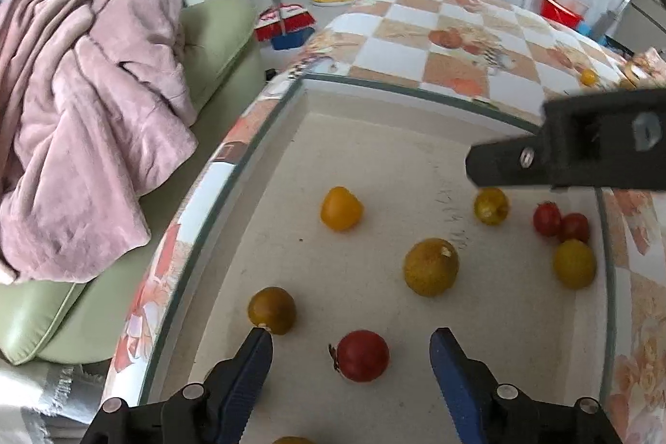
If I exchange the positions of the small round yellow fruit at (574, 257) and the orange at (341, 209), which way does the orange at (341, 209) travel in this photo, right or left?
right

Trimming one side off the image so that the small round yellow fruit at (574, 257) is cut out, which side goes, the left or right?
right

